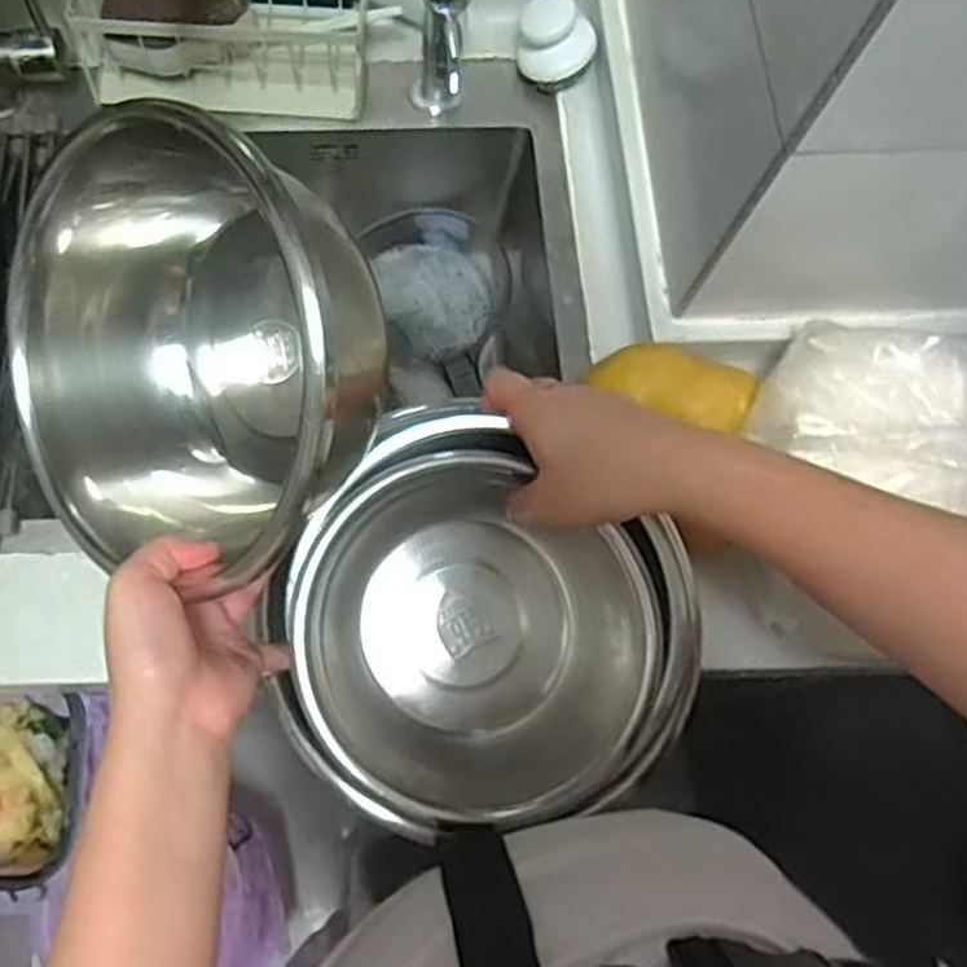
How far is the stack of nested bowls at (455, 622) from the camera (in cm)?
50.7
